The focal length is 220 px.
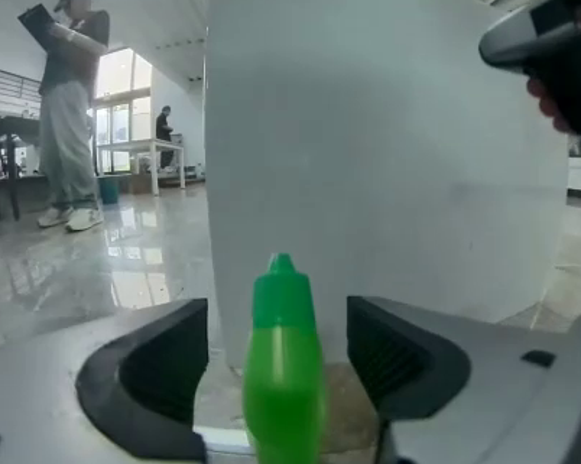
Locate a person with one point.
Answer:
(67, 110)

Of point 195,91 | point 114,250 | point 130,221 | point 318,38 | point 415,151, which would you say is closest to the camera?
point 318,38

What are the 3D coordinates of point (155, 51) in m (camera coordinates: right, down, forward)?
(-2.890, -3.719, 3.138)

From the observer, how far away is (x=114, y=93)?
5095 mm

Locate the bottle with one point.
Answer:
[283, 399]

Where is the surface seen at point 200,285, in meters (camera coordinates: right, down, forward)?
(-0.253, 0.158, 0.597)

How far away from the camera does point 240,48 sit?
19.2 cm

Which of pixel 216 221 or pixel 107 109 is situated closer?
pixel 216 221

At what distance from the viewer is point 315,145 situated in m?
0.24

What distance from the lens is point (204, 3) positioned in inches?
82.47

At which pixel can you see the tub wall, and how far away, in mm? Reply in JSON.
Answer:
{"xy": [390, 139], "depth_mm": 239}

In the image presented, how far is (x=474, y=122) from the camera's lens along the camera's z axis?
0.24m

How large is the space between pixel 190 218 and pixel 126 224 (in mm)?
427

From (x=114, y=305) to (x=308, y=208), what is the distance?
0.54m

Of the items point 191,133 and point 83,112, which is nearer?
point 83,112

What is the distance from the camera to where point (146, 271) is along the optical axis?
65.4 centimetres

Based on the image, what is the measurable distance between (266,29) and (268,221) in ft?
0.77

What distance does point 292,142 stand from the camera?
234mm

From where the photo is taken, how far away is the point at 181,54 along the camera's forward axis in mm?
3489

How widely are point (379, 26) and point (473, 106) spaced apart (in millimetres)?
177
